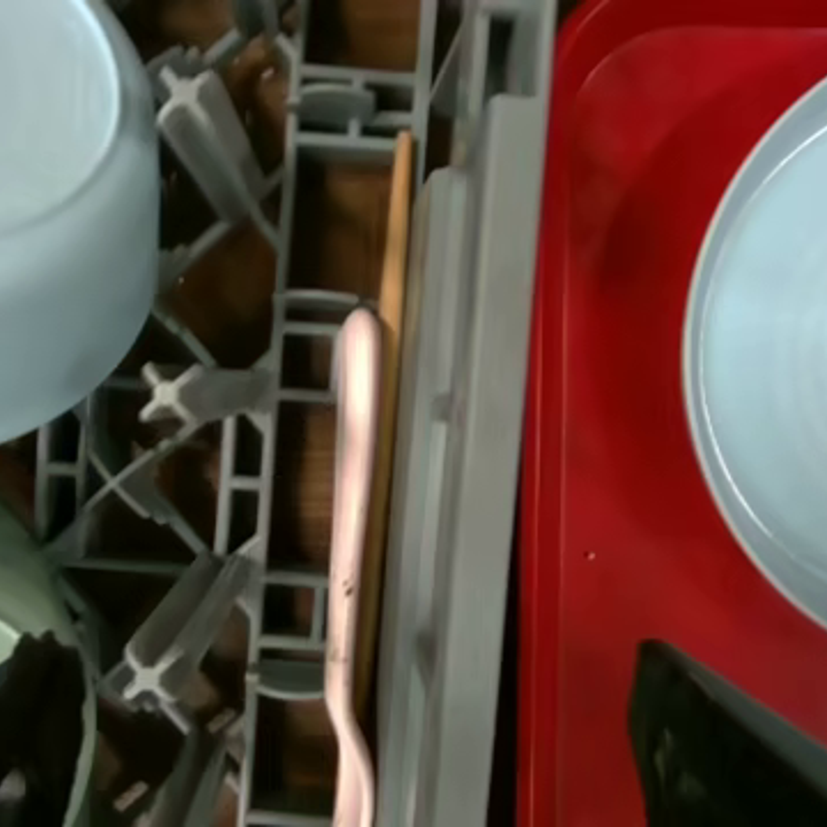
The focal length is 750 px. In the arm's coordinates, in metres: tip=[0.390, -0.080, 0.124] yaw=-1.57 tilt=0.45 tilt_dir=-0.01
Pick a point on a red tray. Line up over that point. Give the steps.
Red tray: at (681, 70)
Spot straight below the gripper: (351, 541)
Gap right in the image: about 0.098 m
Gap up in the image: about 0.138 m
Image right, in the arm's axes = (cos(yaw), sin(yaw)) = (cos(-1.57), sin(-1.57)) = (0.001, -1.000)
Image up, in the arm's axes = (-sin(yaw), cos(yaw)) = (1.000, 0.001)
Move = gap right * image right + gap up * image up = 0.098 * (0.001, -1.000) + 0.138 * (1.000, 0.001) = (0.138, -0.098) m
Target = tip + move = (0.390, -0.080) + (0.138, -0.098) = (0.528, -0.178) m
Distance to move = sqrt(0.138^2 + (-0.098)^2) = 0.169 m
Already lined up (within 0.02 m)? 0.169 >= 0.02, so no
